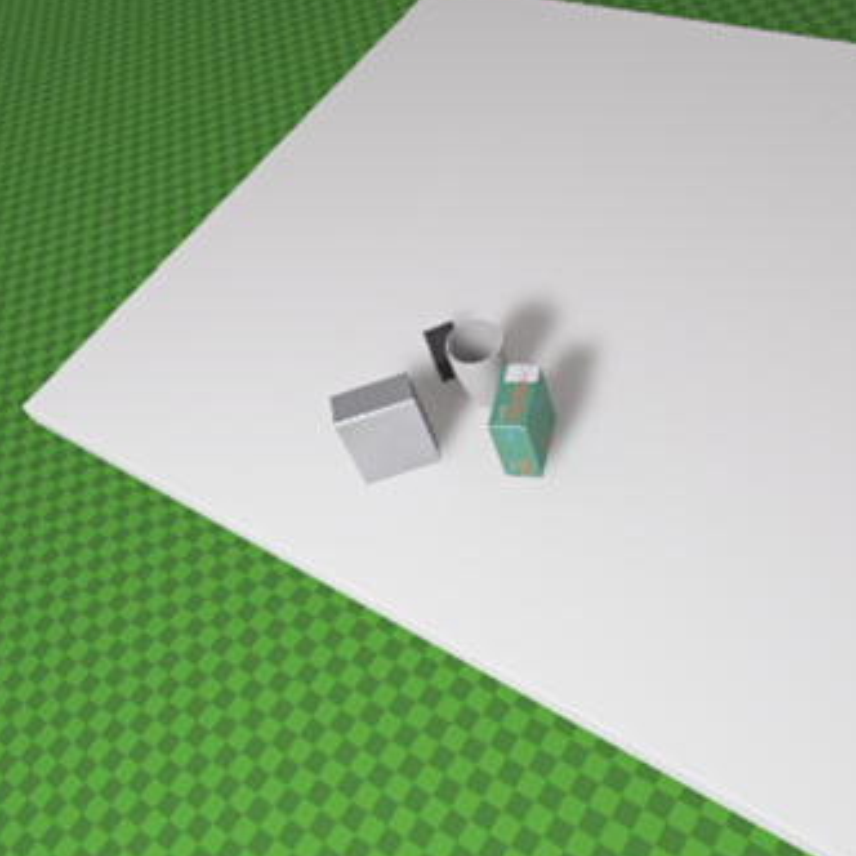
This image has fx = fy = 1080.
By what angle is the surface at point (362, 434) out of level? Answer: 90 deg
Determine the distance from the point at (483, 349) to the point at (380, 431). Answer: 145 mm
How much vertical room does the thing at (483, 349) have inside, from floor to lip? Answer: 73 mm
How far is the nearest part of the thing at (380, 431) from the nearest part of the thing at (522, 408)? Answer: 66 mm
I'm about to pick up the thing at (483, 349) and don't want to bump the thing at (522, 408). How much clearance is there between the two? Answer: 15 mm
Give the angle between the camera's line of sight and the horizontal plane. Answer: 51 deg
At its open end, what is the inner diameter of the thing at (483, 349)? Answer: 53 mm
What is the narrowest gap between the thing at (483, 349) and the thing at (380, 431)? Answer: 44 mm
